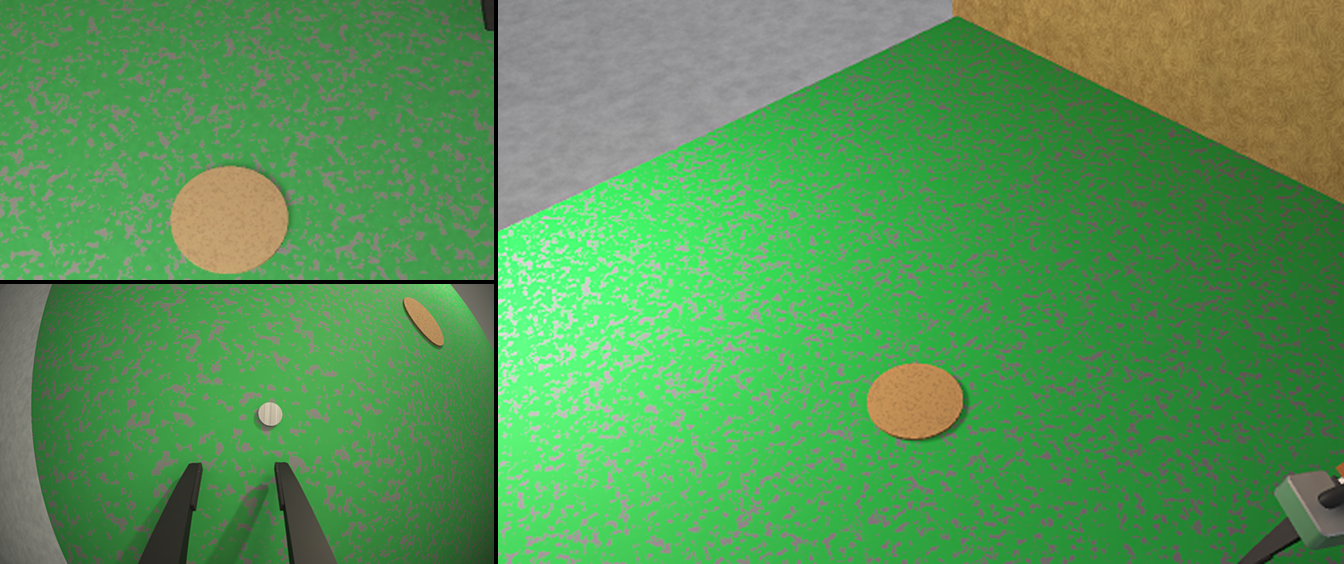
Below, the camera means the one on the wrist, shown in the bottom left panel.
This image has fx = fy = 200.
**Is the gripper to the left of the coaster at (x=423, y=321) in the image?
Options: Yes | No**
Yes

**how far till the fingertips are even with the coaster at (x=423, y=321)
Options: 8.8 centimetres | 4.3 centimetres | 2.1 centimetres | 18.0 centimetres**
18.0 centimetres

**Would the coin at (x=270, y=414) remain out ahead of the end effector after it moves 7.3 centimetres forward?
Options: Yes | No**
No

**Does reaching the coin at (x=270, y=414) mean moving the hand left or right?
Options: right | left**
right

